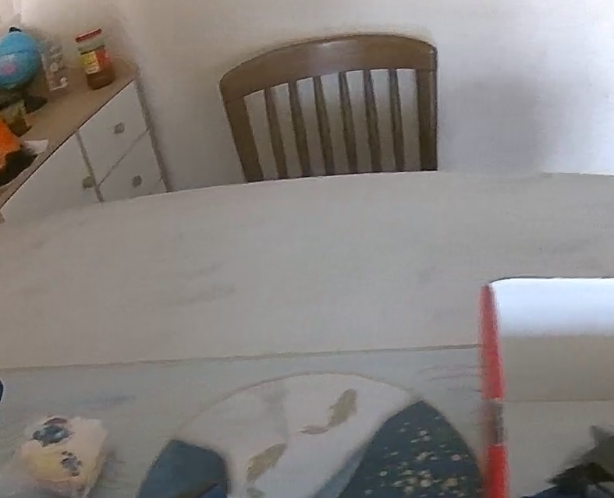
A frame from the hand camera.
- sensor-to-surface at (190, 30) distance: 1.272 metres
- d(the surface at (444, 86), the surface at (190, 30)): 0.594 metres
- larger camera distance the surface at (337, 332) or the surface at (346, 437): the surface at (337, 332)
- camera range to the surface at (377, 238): 0.597 metres
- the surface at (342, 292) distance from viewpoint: 0.533 metres
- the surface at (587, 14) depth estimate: 1.106 metres
